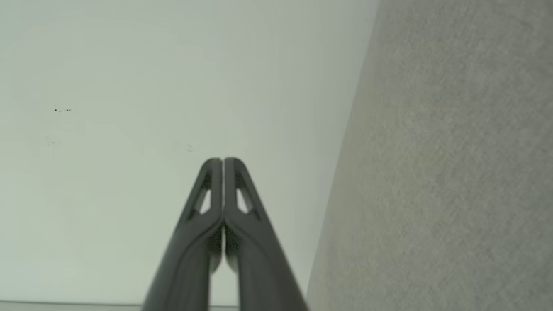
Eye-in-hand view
Prompt: what is distance between the surface at x=93, y=34 and the surface at x=384, y=168
(in centimetres) Digits only.
Response: 42.9

Prompt: So how far away from us is the surface at x=162, y=115 in this picture, in centimetres? Digits only.
Response: 54.2

Prompt: Does the camera see the surface at x=470, y=203 from a shorter distance than the surface at x=93, y=34? Write 1 for yes and 0 for no.
Response: 1

Prompt: Work out how far the surface at x=384, y=168 is from the camera's viewpoint. (in centimetres) Digits only.
Response: 31.0

Prompt: Can you tell how far the surface at x=454, y=148 is from the camera, in centimetres? Digits only.
Response: 22.4

Prompt: From this vantage point, how far off is the surface at x=254, y=15, in centimetres? Digits only.
Response: 48.5

Prompt: Estimate the camera's range to the surface at x=66, y=142. (in centimetres) Digits only.
Response: 53.6

Prompt: Report the point-to-point distance between the surface at x=162, y=115 and the surface at x=454, y=148. (in centimetres) Digits only.
Response: 43.5

